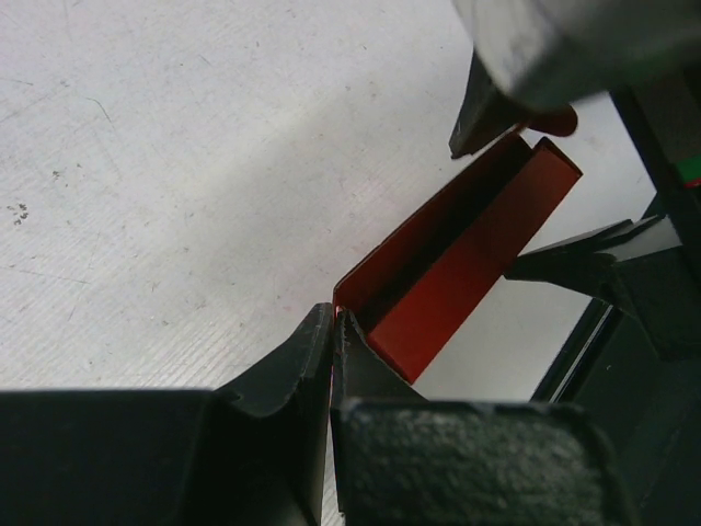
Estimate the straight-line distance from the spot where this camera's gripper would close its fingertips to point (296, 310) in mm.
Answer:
81

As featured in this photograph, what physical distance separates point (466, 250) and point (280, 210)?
11.6cm

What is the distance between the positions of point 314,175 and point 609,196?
20.4 cm

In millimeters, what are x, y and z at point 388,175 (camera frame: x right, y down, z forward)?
(24, -56, 264)

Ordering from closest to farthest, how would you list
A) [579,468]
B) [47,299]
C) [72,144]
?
[579,468] → [47,299] → [72,144]

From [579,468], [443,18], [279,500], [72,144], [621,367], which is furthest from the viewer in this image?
[443,18]

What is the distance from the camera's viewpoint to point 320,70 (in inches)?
10.96

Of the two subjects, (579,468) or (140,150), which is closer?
(579,468)

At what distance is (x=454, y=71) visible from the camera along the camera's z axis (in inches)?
11.85

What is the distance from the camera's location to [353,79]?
11.08 inches

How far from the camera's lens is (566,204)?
285 mm

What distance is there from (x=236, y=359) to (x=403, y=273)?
0.10 meters

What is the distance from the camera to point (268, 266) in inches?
9.12

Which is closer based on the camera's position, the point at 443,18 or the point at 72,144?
the point at 72,144

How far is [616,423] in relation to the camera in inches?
9.60

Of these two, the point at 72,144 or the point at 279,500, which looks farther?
the point at 72,144

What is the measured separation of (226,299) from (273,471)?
0.18 m

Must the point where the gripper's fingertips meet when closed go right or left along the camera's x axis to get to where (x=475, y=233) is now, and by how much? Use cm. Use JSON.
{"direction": "right", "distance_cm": 5.5}

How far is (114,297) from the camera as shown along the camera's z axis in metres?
0.21

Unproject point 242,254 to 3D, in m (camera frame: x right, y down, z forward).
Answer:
(-0.057, -0.007, 0.231)

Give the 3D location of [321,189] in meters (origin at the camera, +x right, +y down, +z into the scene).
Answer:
(-0.016, -0.046, 0.252)

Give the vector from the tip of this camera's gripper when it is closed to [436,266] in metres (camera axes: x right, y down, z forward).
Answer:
(0.038, -0.018, 0.013)

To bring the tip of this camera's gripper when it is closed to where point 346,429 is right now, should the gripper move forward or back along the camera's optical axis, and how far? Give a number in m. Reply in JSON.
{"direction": "back", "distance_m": 0.117}

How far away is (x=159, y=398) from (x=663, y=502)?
0.983ft

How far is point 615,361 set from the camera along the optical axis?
257 millimetres

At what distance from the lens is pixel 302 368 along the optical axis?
9.1 centimetres

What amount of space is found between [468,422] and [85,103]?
28.0cm
